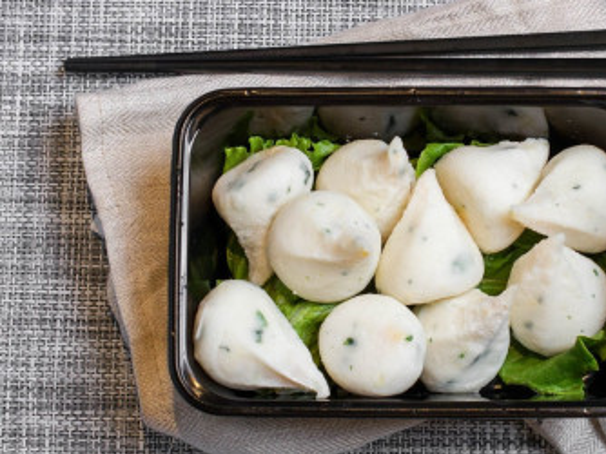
<question>Is the black chopstick @ (x=488, y=68) more than 110cm from where the picture was taken?</question>
<answer>no</answer>
<question>What's the range from the camera to the black plastic container @ (x=496, y=400)?</question>
<answer>56.9cm</answer>
<question>From the camera, how far is the spot at (x=156, y=206)?</question>
<answer>61.6cm</answer>
<question>Depth estimate for the pointed fish ball @ (x=260, y=198), please.</question>
<answer>57.8cm</answer>
